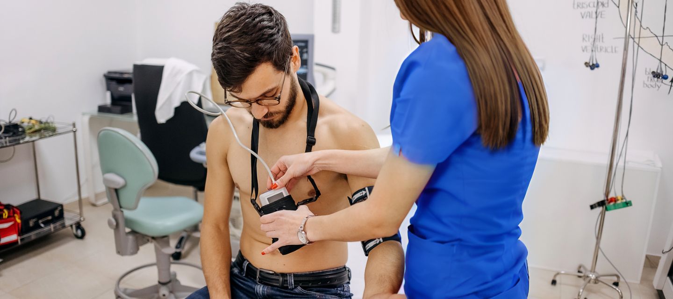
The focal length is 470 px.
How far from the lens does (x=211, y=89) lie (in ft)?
11.6

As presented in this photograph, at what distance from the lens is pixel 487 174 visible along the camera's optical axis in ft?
2.52

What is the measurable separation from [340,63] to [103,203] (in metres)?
2.15

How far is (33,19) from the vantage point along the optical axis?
10.2 feet

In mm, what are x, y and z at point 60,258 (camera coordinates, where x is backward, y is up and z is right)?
(-2775, -646, -1639)

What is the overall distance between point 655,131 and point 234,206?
254 cm

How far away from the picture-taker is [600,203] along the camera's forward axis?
2.39 m

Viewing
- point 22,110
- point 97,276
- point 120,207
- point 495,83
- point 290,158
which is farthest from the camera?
point 22,110

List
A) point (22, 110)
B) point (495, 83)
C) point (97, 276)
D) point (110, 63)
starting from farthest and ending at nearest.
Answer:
point (110, 63) → point (22, 110) → point (97, 276) → point (495, 83)

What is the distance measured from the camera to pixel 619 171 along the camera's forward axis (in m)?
2.56

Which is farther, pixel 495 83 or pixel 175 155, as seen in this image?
pixel 175 155

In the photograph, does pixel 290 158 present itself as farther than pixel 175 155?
No

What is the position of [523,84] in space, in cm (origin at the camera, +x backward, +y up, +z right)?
(-76, 11, 31)

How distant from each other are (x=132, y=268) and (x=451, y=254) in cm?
233

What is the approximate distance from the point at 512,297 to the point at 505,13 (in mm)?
507

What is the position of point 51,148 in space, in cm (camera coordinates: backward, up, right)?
(-338, 1, -207)

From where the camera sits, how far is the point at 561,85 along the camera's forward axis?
289 cm

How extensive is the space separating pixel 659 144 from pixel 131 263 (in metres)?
3.20

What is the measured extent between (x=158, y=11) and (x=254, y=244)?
3.15 m

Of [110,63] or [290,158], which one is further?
[110,63]

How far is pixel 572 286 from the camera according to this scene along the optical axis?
2586 mm

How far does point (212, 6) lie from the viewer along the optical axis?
12.0ft

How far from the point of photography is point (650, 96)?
8.97 feet
